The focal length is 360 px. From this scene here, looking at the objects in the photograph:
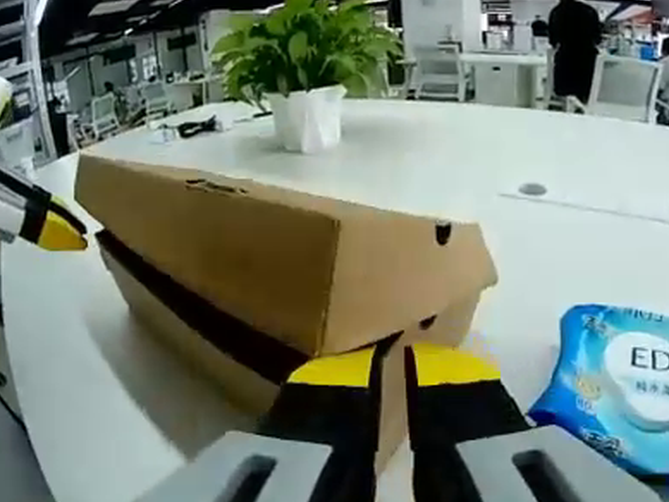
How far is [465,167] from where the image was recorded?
543 millimetres

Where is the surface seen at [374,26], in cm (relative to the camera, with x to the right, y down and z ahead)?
(6.7, -44.4, 62.0)

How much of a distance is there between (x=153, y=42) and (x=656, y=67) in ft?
24.02

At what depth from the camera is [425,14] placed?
4471 mm

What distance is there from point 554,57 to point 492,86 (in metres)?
0.74

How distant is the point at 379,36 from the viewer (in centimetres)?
62.6

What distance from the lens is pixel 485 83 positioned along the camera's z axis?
2750 mm

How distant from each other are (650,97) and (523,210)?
1.99 meters

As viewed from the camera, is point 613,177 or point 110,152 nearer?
point 613,177

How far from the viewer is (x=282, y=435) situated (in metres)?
0.07

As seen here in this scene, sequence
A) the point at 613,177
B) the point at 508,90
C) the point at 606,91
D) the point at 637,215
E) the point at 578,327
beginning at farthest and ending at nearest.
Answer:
the point at 508,90 → the point at 606,91 → the point at 613,177 → the point at 637,215 → the point at 578,327

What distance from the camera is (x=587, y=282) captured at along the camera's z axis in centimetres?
27.3

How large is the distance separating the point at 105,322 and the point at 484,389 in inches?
14.76

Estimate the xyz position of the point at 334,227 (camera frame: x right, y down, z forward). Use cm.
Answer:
(0.0, -0.6, 9.2)

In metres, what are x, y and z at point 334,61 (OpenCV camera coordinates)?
(-0.008, -0.345, 0.600)

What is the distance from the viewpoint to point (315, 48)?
1.932ft

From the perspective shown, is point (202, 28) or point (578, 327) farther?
point (202, 28)

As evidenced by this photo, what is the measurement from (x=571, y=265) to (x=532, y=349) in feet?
0.40

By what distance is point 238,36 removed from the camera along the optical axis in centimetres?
59.6

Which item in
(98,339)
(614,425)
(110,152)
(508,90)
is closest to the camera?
(614,425)

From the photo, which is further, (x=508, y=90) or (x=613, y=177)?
(x=508, y=90)

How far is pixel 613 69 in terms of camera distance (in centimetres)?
136.3

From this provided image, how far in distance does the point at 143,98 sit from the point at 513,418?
6451 millimetres
